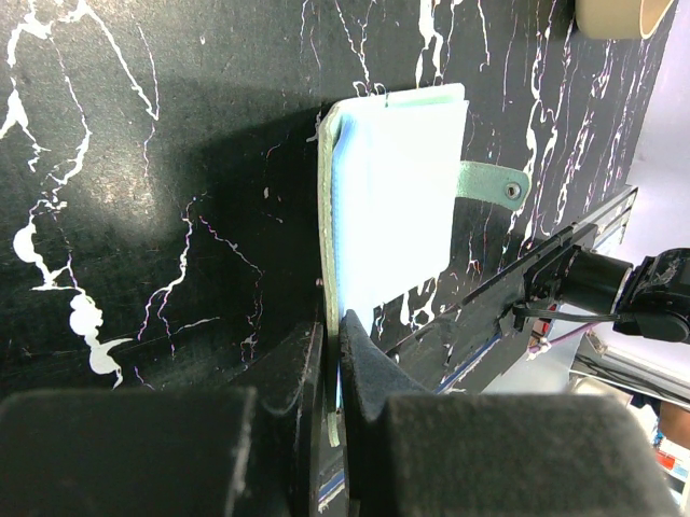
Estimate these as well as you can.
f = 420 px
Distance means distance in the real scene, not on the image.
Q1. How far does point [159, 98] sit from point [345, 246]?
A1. 2.9in.

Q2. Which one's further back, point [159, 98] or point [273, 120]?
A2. Point [273, 120].

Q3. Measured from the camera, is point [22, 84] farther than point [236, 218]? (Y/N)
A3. N.

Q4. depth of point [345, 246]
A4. 5.9in.

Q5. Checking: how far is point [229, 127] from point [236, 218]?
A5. 1.2in.

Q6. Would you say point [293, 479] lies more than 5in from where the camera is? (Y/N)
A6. N.

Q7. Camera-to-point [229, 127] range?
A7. 5.3in.

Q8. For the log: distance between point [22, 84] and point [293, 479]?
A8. 4.1in.

